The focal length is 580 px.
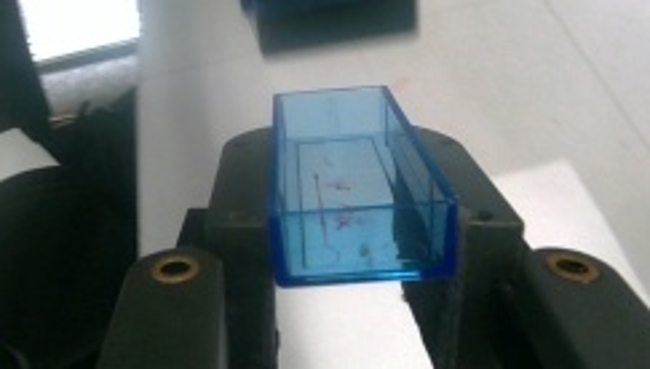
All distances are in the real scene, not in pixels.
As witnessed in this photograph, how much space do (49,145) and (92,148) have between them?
0.107ft

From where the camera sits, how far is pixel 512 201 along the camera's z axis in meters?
0.221

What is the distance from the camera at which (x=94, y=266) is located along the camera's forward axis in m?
0.238

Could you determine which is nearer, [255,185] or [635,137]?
[255,185]

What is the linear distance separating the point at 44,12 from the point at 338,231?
4.690 ft

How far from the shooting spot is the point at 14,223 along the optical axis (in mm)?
250

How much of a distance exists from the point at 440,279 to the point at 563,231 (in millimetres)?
147

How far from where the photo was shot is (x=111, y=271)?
234 mm

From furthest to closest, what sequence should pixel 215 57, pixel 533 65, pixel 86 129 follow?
1. pixel 86 129
2. pixel 215 57
3. pixel 533 65

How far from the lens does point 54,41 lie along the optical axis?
123.0 cm

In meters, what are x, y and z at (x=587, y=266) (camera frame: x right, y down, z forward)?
(0.032, 0.010, 0.075)

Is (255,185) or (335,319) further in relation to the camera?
(335,319)

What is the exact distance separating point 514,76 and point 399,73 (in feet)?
0.160

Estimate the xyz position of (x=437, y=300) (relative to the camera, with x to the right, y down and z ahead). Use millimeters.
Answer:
(16, 16, 85)

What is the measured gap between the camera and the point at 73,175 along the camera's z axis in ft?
0.940

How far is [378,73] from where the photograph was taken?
0.261 meters

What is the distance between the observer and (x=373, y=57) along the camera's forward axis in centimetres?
26.6

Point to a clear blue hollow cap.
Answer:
(349, 175)
